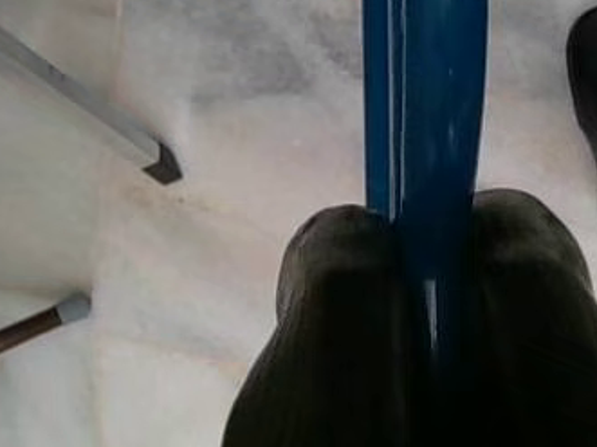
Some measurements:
<question>which one is more distant point (460, 181) or point (150, 355)</question>
<answer>Point (150, 355)</answer>
<question>How far away from the viewer does point (210, 352) sit?</question>
<answer>71.6 cm</answer>
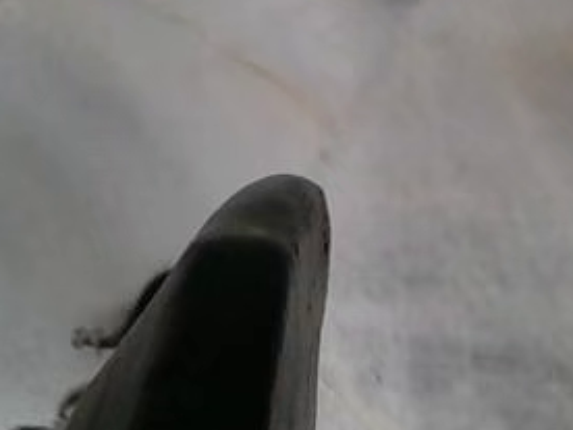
<question>which one is more distant point (364, 352) or point (285, 204)</question>
<answer>Point (364, 352)</answer>
<question>How far away from the viewer does point (5, 397) sit?</question>
<answer>63.8 cm</answer>
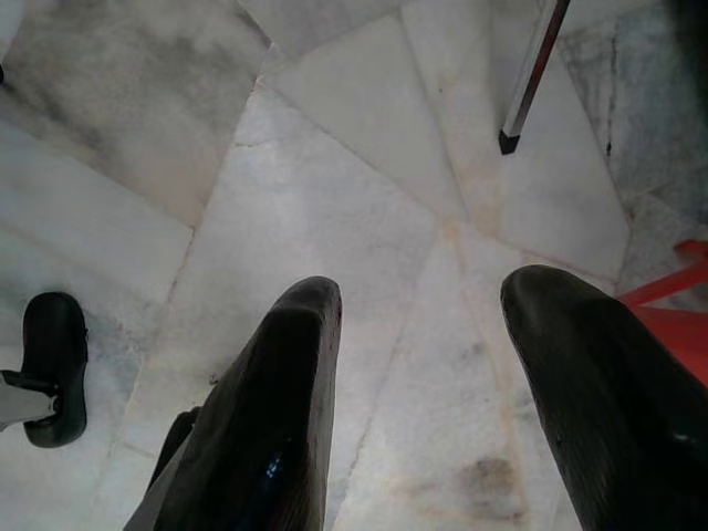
<question>How far away from the viewer does point (70, 416) sit?</question>
<answer>55.2 cm</answer>
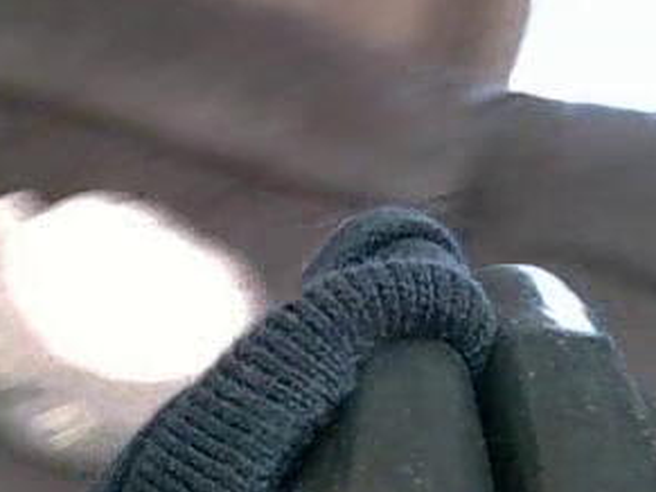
<question>How far away from the viewer does point (366, 276) sit?</question>
<answer>7.2 cm</answer>
